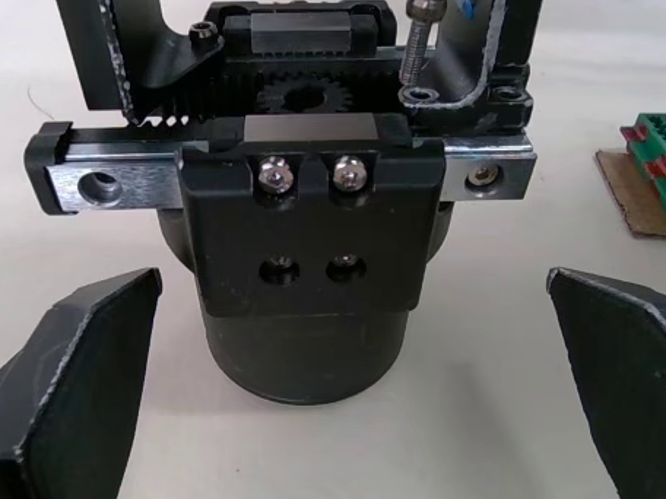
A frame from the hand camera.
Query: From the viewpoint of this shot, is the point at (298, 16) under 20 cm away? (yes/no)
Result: Yes.
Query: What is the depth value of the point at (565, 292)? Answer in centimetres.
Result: 9.5 cm.
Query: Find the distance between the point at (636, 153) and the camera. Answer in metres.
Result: 0.182 m.
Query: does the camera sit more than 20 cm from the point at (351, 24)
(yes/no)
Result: No.
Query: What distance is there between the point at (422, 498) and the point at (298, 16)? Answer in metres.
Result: 0.092 m.
